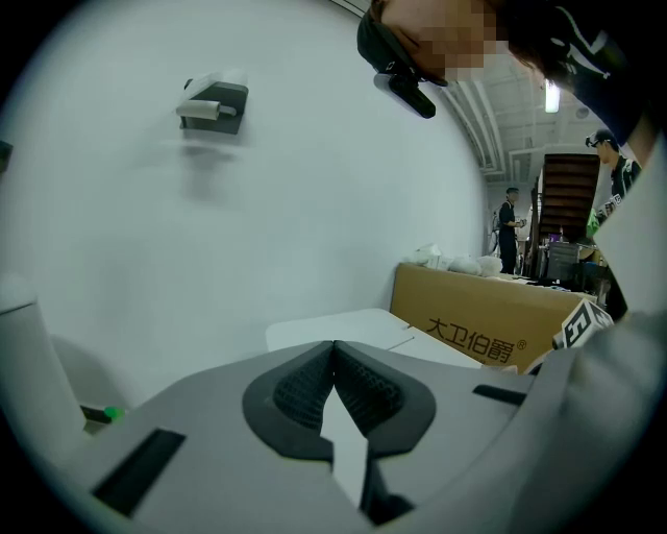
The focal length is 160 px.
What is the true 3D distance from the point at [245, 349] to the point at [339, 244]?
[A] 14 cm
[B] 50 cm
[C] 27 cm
[B] 50 cm
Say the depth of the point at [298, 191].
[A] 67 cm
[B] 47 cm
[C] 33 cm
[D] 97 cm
[B] 47 cm
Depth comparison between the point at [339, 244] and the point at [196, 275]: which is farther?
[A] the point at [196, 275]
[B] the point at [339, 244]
[B] the point at [339, 244]
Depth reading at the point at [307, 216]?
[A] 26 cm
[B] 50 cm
[B] 50 cm
